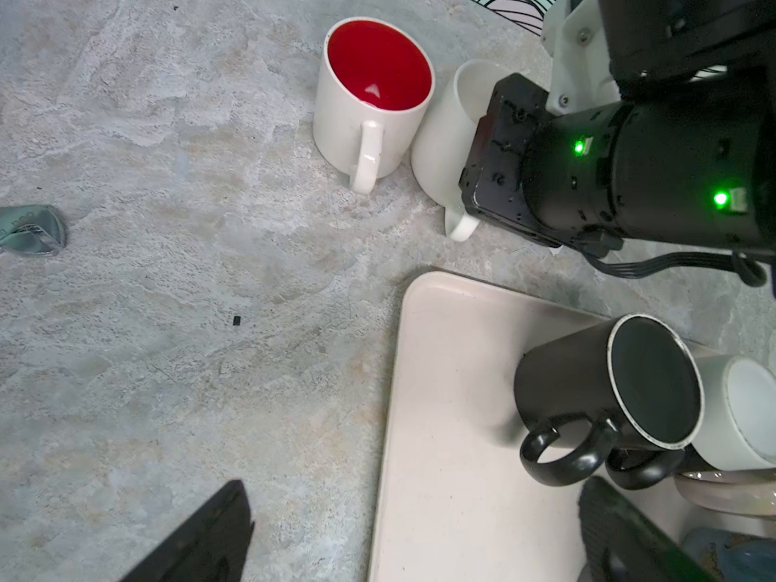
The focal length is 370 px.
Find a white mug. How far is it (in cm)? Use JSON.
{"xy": [374, 75], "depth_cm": 31.0}
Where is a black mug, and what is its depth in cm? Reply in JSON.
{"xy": [616, 375], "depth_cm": 22.2}
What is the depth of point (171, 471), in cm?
21.3
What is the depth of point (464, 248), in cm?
33.9
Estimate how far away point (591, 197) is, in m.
0.16
